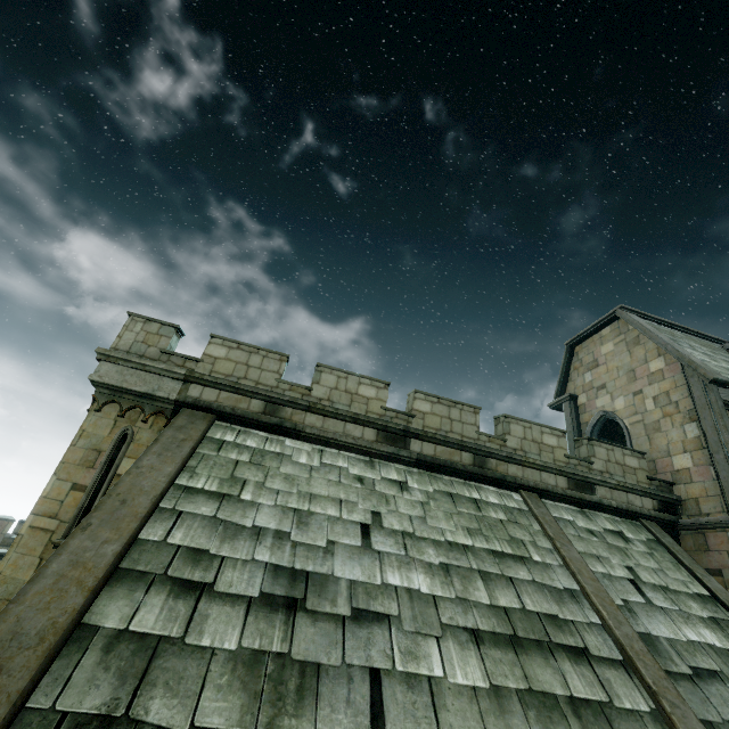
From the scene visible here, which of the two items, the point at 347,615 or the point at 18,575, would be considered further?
the point at 18,575

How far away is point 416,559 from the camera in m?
7.09

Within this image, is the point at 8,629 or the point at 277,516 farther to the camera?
the point at 277,516

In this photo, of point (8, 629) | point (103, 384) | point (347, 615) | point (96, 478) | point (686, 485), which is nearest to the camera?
point (8, 629)

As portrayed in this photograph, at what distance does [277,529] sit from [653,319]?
681 inches

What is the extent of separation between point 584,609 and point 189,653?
7.19 m

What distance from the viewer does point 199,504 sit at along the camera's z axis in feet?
22.0

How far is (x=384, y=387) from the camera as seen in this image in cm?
1070

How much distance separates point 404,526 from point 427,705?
10.3 feet

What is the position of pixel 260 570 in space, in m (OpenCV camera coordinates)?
(-1.69, 3.33, 5.90)

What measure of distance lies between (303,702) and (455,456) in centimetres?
685

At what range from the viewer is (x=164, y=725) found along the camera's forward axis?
12.9 feet

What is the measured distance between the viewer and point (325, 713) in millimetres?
4449

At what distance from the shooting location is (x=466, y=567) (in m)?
7.29

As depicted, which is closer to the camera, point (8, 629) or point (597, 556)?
point (8, 629)

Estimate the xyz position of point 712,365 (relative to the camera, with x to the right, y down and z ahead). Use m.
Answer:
(12.05, 0.02, 12.62)

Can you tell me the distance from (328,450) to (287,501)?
2261 millimetres

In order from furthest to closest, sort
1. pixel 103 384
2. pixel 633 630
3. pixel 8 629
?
pixel 103 384 > pixel 633 630 > pixel 8 629

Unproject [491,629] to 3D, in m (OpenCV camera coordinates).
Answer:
(2.16, 4.51, 6.20)

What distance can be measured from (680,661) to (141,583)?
31.2 feet

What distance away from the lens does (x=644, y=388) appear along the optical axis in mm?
13789

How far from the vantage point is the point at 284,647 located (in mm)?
4973

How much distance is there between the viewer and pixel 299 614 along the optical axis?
5441 millimetres
